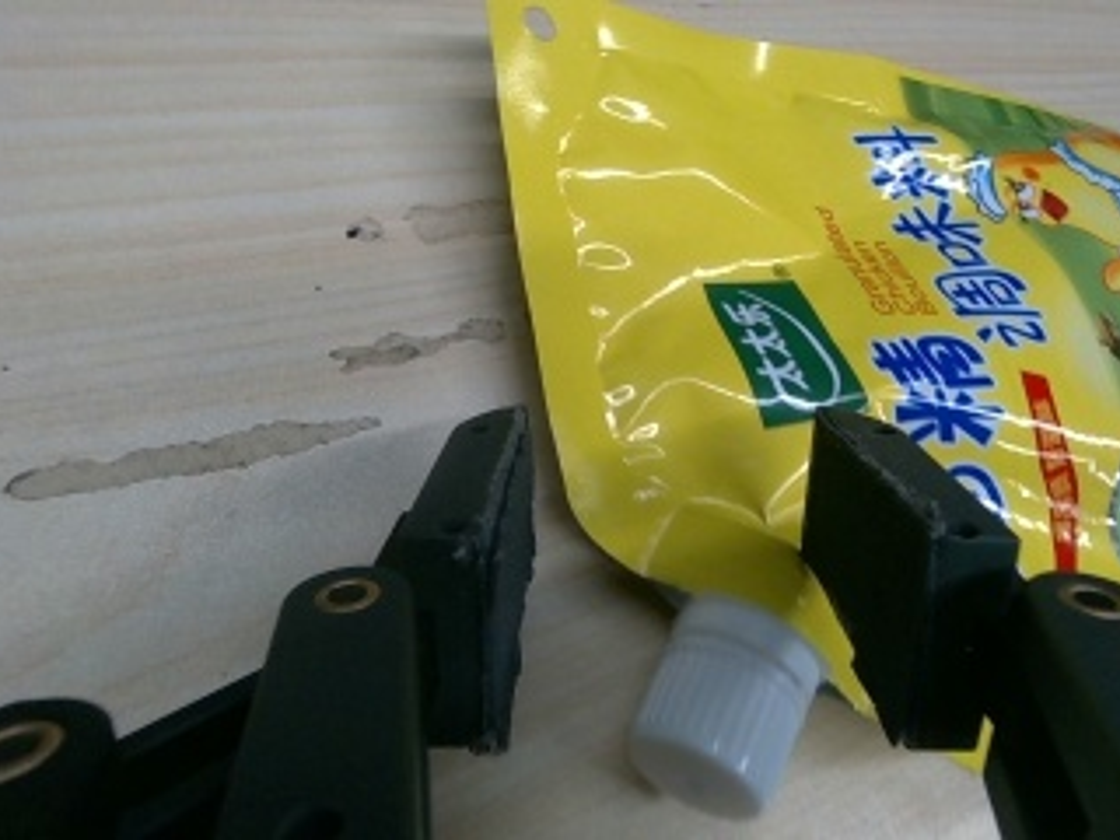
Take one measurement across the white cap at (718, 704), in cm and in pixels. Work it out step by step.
Actual size ≈ 1.9 cm
Endpoints: (656, 678), (795, 737)
Apparent size = √((795 - 656)² + (737 - 678)²) = 151 px
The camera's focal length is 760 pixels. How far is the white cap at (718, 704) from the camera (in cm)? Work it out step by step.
Distance = focal length · actual size / apparent size = 760 · 1.9 / 151 = 9.6 cm
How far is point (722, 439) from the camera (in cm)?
12.2
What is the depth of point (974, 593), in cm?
7.0
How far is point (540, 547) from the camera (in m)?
0.122
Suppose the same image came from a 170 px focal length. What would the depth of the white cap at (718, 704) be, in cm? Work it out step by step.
Distance = focal length · actual size / apparent size = 170 · 1.9 / 151 = 2.1 cm
